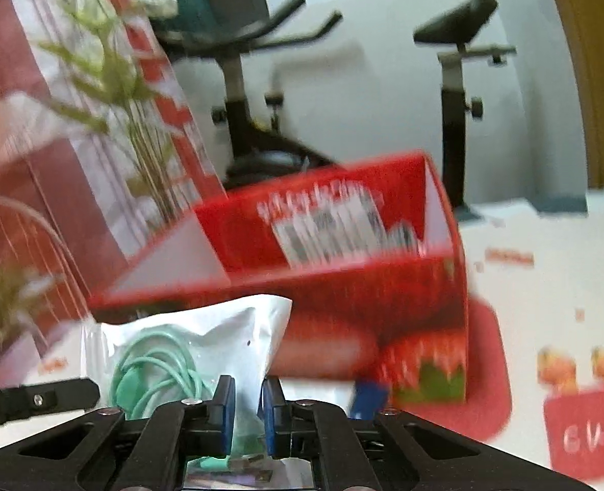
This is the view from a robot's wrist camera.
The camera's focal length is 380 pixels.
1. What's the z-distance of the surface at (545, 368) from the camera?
Roughly 24.5 cm
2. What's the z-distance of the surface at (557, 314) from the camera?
Roughly 29.1 cm
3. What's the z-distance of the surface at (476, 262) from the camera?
Roughly 40.9 cm
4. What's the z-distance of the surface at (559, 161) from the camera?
Roughly 77.4 cm
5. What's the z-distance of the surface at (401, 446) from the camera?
Roughly 7.4 cm
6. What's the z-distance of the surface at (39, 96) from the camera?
Roughly 54.1 cm
